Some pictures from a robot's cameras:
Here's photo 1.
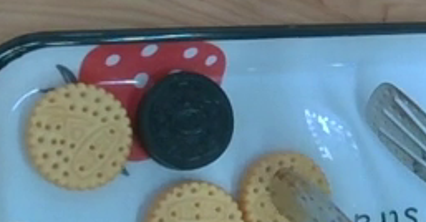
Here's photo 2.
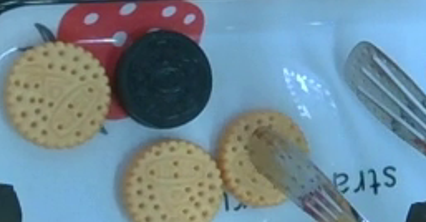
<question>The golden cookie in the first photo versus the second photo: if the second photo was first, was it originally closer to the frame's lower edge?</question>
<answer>no</answer>
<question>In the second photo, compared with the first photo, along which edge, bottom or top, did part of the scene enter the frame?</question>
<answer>bottom</answer>
